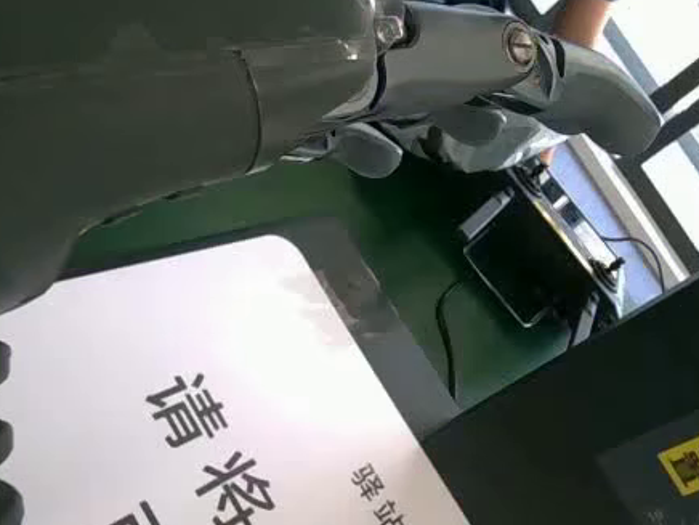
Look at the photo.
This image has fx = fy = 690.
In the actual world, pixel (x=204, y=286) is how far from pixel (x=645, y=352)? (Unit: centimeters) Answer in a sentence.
Measured point to point, pixel (x=204, y=286) and pixel (x=645, y=352) are 21 centimeters apart.
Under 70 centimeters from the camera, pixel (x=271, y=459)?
Yes
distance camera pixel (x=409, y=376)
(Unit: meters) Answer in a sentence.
Looking through the camera, pixel (x=409, y=376) is about 0.40 meters away.
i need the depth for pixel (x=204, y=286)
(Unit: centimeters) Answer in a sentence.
Looking through the camera, pixel (x=204, y=286) is about 35 centimeters away.
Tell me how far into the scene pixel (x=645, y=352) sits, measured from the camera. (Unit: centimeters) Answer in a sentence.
From the lens, pixel (x=645, y=352) is about 28 centimeters away.
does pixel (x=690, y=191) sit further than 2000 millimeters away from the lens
Yes
